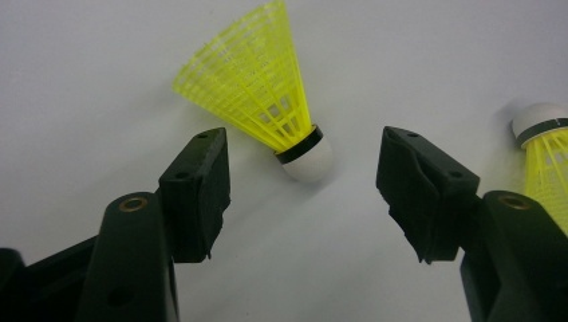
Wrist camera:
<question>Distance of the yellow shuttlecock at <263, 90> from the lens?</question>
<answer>Around 127 mm.</answer>
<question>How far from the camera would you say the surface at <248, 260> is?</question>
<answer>About 153 mm.</answer>
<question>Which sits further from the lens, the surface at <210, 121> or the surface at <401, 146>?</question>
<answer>The surface at <210, 121>, by depth.</answer>
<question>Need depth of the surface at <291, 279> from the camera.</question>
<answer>About 154 mm.</answer>
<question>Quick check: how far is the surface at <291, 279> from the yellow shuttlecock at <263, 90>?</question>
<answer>It comes to 98 mm.</answer>
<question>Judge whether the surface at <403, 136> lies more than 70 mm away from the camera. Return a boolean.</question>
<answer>true</answer>
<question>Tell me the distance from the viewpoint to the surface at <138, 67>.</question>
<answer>It's roughly 164 mm from the lens.</answer>
